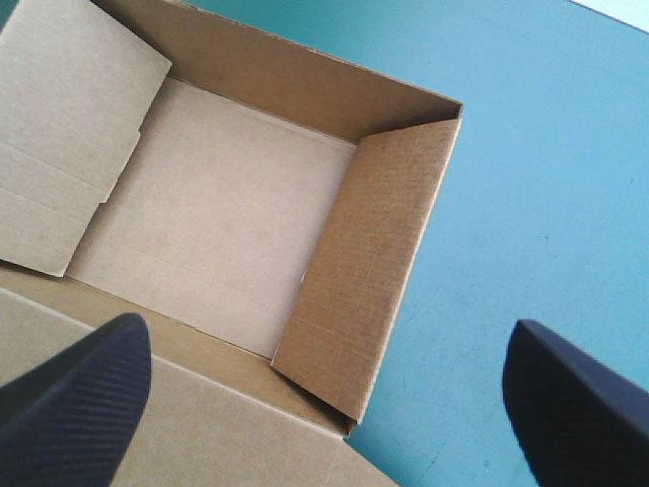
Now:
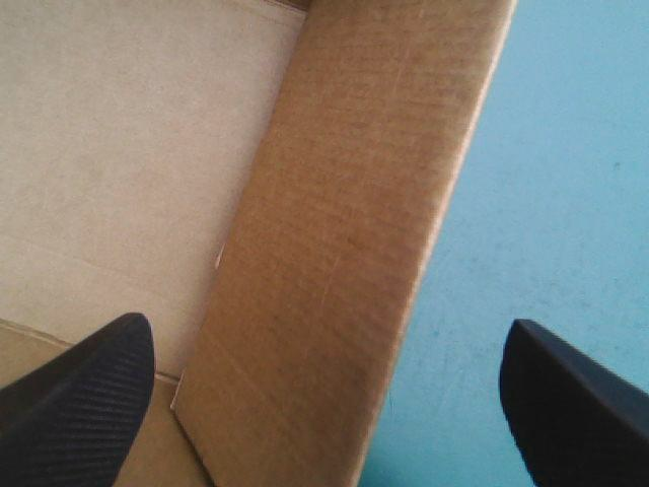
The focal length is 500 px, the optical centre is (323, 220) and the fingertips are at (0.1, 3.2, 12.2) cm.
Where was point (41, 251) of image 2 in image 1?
[193, 275]
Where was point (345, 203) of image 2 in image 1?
[379, 230]
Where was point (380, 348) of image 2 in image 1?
[396, 287]
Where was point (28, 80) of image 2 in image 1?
[196, 178]
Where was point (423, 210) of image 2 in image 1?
[416, 225]
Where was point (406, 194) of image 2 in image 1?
[409, 218]
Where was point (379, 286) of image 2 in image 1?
[396, 261]
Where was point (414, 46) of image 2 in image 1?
[413, 156]
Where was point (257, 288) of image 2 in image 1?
[328, 283]
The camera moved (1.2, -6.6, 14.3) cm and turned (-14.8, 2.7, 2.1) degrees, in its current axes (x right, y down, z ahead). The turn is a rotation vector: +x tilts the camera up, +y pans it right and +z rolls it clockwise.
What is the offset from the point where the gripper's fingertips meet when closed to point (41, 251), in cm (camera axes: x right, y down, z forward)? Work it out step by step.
In image 1: (193, 275)
Lens distortion: small
With the camera's turn undone = (193, 275) rotated by (14.8, -2.7, -2.1) degrees = (167, 150)
Shift in x = 167 − 41 = 126 px
Pixels from centre = 167 − 323 = -156 px
Depth = (focal length × move right − pixels from centre × move ahead) ÷ shift = (500 × 1.2 − (-156) × 14.3) ÷ 126 = (600 − (-2230.8)) ÷ 126 = 2830.8 ÷ 126 = 22.5 cm
Right of the camera = (x − centre x) × depth ÷ focal length = (41 − 323) × 22.5 ÷ 500 = -12.7 cm
Down from the camera = (y − centre y) × depth ÷ focal length = (251 − 220) × 22.5 ÷ 500 = 1.4 cm
Offset = (right, down, depth) − fingertips = (-12.7, 1.4, 22.5) − (0.1, 3.2, 12.2) = (-12.8, -1.8, 10.3) cm
Would the fingertips close on that exact spot? no
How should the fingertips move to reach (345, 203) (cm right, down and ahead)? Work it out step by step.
In image 1: (379, 230)
Lens distortion: small
With the camera's turn undone = (379, 230) rotated by (14.8, -2.7, -2.1) degrees = (354, 97)
Shift in y = 97 − 203 = -106 px
Pixels from centre = 97 − 220 = -123 px
Depth = (focal length × move down − pixels from centre × move ahead) ÷ shift = (500 × (-6.6) − (-123) × 14.3) ÷ (-106) = (-3300 − (-1758.9)) ÷ (-106) = -1541.1 ÷ (-106) = 14.5 cm
Right of the camera = (x − centre x) × depth ÷ focal length = (345 − 323) × 14.5 ÷ 500 = 0.6 cm
Down from the camera = (y − centre y) × depth ÷ focal length = (203 − 220) × 14.5 ÷ 500 = -0.5 cm
Offset = (right, down, depth) − fingertips = (0.6, -0.5, 14.5) − (0.1, 3.2, 12.2) = (0.5, -3.7, 2.3) cm
Would the fingertips close on that exact spot? no
